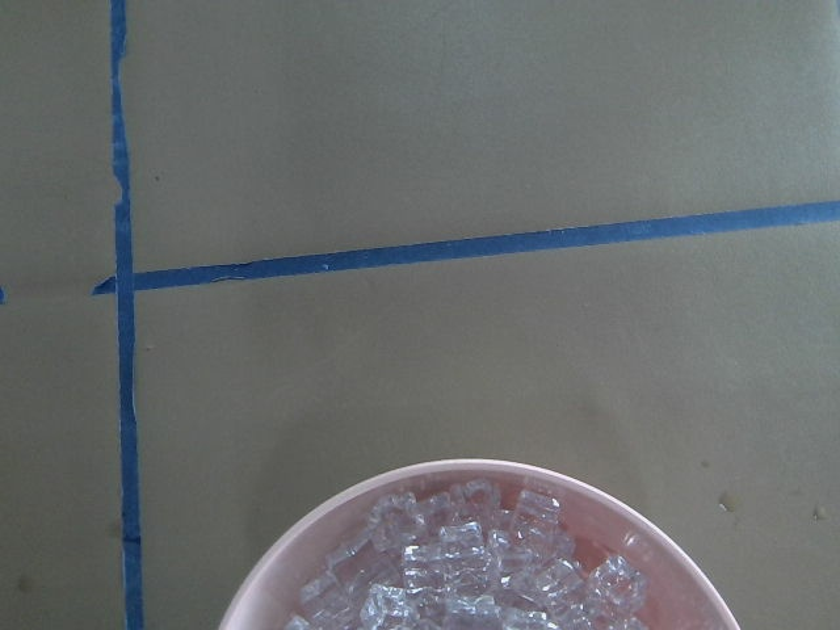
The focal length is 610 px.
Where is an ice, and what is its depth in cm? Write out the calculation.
Location: (386, 610)
Edges: (362, 607), (411, 607)
Size in the image = 411 - 362 = 49 px
Actual size ≈ 2.2 cm
Distance = focal length × actual size / size in the image = 610 × 2.2 / 49 = 27.4 cm
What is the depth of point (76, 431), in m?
0.335
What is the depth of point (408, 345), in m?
0.325
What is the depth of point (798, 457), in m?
0.304
